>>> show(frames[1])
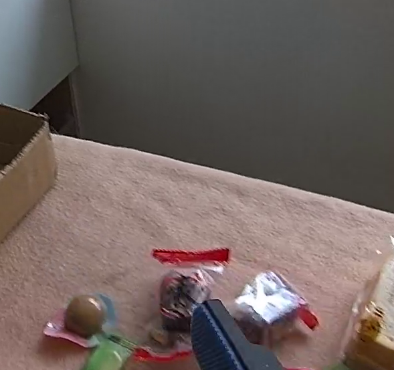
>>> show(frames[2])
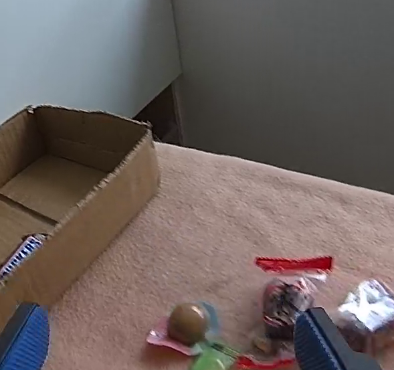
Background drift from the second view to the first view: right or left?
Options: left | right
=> left
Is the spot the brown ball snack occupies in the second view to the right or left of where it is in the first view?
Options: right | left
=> right
